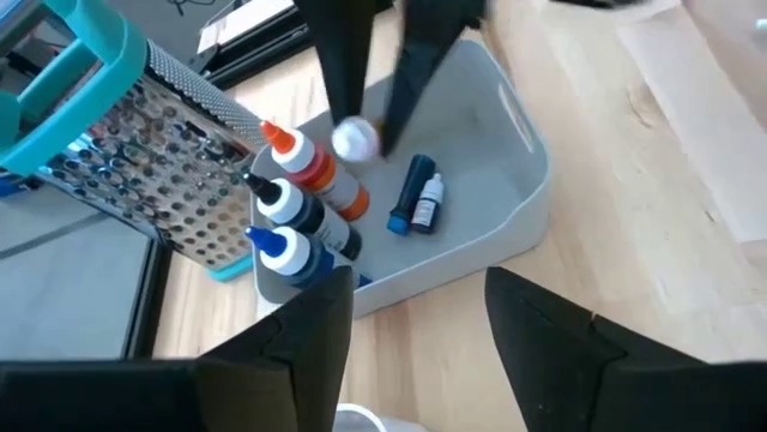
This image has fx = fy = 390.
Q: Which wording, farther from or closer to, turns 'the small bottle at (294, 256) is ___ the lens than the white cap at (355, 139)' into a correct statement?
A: farther from
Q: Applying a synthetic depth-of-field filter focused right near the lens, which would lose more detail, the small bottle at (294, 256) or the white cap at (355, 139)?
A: the small bottle
